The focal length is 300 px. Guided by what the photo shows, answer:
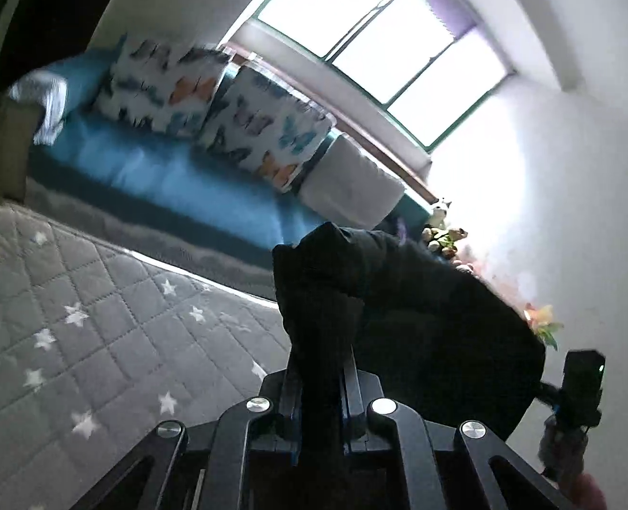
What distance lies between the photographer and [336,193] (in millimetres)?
2041

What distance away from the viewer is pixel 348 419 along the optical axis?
0.07 meters

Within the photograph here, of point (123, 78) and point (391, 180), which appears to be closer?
point (123, 78)

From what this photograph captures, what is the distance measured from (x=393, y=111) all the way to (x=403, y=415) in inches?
123.74

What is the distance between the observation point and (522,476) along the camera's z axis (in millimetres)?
41

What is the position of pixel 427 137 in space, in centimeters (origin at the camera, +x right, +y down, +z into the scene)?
(128.8, -136.6, 302.2)

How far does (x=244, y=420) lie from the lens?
0.228ft

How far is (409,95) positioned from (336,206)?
161.3 cm

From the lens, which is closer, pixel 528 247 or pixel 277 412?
pixel 277 412

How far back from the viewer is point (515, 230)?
2152mm

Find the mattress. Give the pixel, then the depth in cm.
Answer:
(85, 321), 26.2 cm

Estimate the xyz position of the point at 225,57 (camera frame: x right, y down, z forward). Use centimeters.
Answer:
(-44.9, -99.0, 118.2)

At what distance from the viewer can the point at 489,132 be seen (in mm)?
2564

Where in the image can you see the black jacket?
(410, 321)

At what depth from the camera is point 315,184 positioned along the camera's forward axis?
1.95m

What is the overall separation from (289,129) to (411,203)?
1486mm

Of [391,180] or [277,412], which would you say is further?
[391,180]

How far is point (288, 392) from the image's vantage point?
8.6 cm

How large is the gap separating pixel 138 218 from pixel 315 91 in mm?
1959
